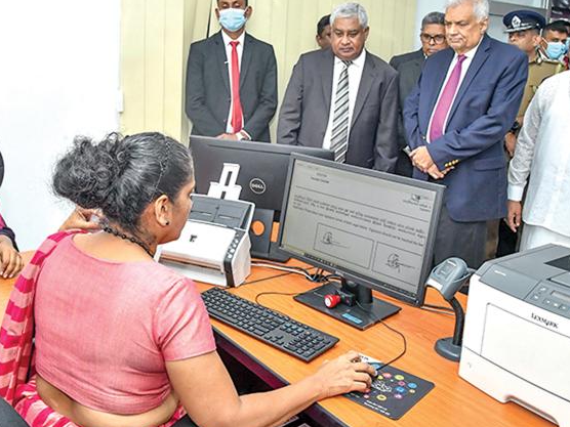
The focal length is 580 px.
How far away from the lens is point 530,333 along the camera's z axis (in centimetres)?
117

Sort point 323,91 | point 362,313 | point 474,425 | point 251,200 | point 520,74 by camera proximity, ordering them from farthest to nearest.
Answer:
point 323,91 > point 520,74 > point 251,200 > point 362,313 > point 474,425

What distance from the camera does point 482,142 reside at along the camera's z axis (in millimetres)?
2540

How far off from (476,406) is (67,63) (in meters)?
2.77

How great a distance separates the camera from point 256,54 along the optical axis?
3.45 metres

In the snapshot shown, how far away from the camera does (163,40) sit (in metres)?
3.30

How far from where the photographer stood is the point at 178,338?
1.05 metres

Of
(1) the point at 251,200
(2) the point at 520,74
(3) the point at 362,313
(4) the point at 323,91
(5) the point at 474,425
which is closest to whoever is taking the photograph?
(5) the point at 474,425

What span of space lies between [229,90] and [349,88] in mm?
716

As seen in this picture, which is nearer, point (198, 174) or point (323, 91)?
point (198, 174)

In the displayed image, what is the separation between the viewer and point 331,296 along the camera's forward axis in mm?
1645

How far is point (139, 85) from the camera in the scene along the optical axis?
10.9 feet

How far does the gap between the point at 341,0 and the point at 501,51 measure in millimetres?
1721

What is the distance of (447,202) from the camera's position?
2.66 metres

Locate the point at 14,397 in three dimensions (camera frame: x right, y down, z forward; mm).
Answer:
(-605, 414, 1266)

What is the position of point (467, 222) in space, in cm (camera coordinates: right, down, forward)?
(82, 4, 269)

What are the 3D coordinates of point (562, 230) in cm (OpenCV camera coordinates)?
(127, 8, 279)

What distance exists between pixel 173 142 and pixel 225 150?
824mm

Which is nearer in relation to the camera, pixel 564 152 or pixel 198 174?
pixel 198 174

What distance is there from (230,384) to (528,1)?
542 cm

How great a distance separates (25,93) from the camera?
3027 millimetres

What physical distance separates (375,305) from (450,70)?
1.44 meters

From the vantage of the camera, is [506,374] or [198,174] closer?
[506,374]
